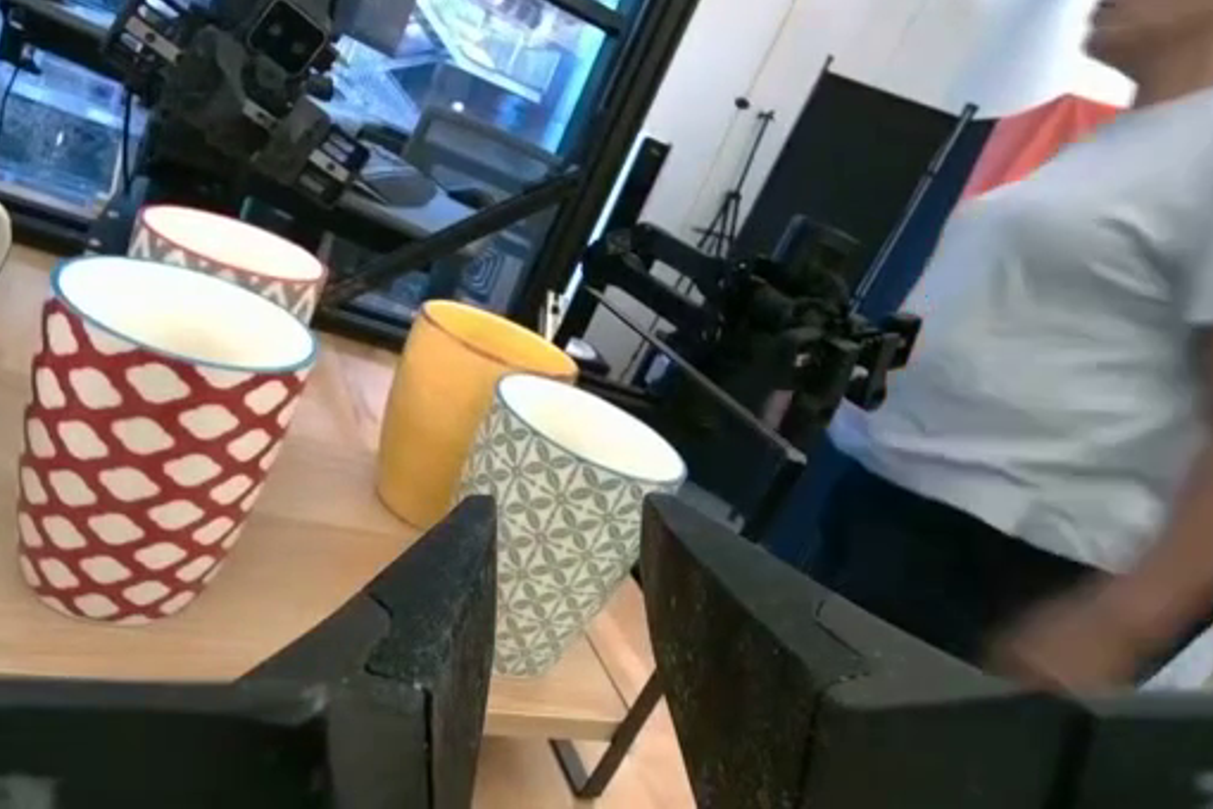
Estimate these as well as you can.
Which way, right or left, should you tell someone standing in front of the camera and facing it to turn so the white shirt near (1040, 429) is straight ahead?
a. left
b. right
a

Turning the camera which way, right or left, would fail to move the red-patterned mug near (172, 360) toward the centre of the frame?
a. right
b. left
a

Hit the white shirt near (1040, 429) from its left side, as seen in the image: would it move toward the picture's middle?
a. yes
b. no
b

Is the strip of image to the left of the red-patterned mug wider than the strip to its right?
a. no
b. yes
a

